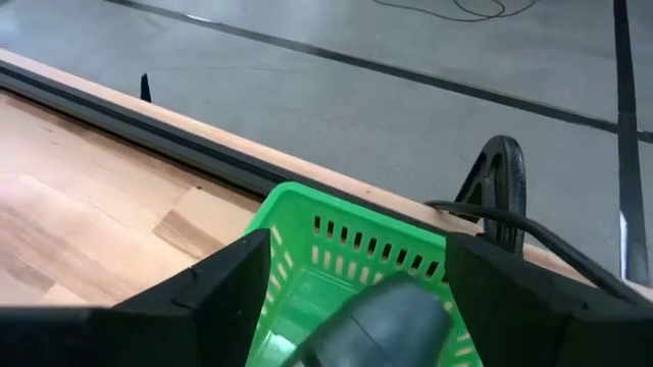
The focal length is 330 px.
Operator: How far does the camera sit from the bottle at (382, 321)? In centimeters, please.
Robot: 12.9 cm.
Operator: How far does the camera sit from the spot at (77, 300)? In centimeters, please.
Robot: 18.0 cm.
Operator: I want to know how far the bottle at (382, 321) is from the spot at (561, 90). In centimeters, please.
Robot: 197.6 cm.
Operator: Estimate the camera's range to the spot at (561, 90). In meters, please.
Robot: 1.643 m.
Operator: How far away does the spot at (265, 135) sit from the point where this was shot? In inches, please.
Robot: 58.2 in.
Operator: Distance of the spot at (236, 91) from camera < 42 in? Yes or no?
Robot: No.
